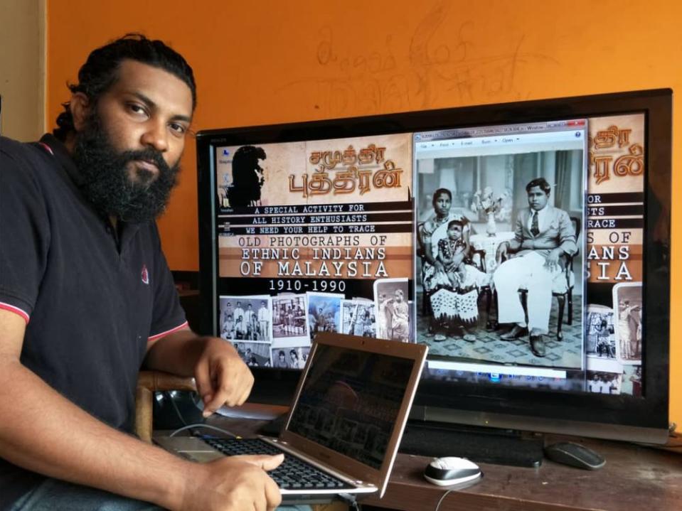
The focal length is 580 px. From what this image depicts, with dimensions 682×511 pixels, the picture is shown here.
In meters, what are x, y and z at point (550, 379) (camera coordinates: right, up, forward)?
(0.39, -0.23, 1.10)

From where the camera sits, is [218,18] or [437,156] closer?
[437,156]

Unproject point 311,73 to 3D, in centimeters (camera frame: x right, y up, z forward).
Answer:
(-8, 51, 164)

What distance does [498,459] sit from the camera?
1029mm

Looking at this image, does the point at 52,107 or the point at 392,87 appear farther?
the point at 52,107

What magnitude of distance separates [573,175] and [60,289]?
0.91m

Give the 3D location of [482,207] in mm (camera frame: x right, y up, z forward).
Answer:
(274, 94, 1130)

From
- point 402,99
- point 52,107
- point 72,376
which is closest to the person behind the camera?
point 72,376

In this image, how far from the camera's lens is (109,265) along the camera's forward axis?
107cm

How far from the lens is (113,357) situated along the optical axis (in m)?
1.05

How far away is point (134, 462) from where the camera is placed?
748 millimetres

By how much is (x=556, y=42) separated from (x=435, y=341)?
78 cm

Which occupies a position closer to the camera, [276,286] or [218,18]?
[276,286]

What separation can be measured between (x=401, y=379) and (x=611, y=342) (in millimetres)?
429

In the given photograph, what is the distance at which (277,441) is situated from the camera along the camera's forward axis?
1.04m

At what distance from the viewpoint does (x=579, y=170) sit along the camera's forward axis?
1073mm

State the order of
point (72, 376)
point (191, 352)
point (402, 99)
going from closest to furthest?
point (72, 376) < point (191, 352) < point (402, 99)

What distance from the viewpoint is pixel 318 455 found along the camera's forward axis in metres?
0.95

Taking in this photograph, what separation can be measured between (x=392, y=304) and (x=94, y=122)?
69 centimetres

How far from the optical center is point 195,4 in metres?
1.79

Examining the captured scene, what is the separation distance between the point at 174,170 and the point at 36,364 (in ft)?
1.56

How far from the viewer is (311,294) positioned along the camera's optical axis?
4.20 ft

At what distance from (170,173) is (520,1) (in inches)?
36.8
